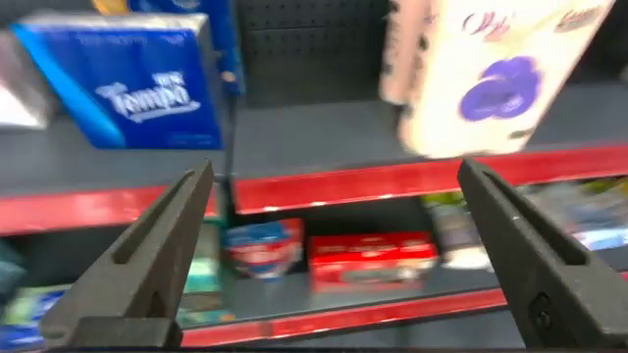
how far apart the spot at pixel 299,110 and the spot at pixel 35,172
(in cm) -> 31.8 centimeters.
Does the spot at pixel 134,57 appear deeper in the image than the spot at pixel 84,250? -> Nope.
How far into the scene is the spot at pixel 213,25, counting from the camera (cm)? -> 40.5 centimeters.
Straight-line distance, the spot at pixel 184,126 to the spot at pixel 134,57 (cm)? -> 8.5 centimeters.
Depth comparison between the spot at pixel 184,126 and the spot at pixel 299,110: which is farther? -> The spot at pixel 299,110.
